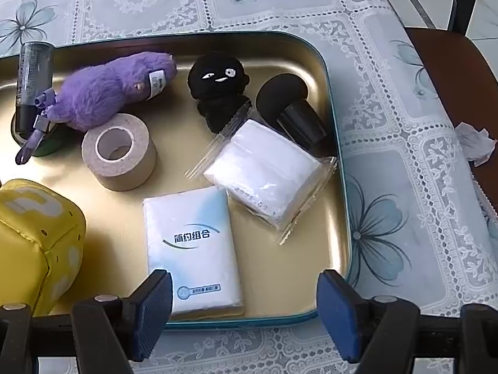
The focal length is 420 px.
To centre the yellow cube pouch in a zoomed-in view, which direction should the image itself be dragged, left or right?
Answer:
Right.
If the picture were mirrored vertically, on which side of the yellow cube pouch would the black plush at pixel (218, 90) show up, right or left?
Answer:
Right.
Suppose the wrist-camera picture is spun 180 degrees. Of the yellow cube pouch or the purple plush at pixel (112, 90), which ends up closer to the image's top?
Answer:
The yellow cube pouch.
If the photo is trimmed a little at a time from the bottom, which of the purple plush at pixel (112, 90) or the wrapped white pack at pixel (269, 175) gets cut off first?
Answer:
The wrapped white pack.
